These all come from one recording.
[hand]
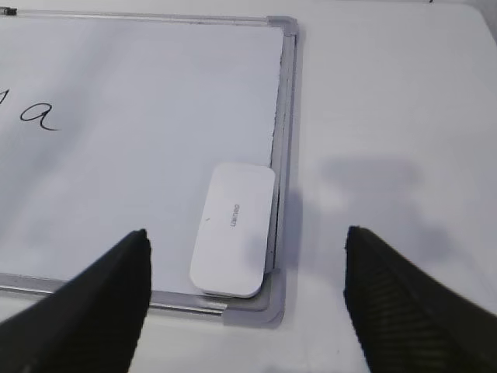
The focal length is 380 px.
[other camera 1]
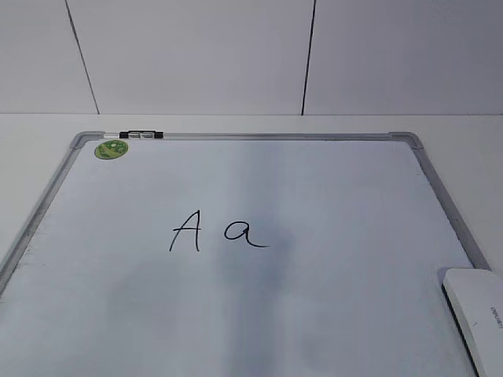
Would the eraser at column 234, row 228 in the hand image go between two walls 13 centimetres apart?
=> yes
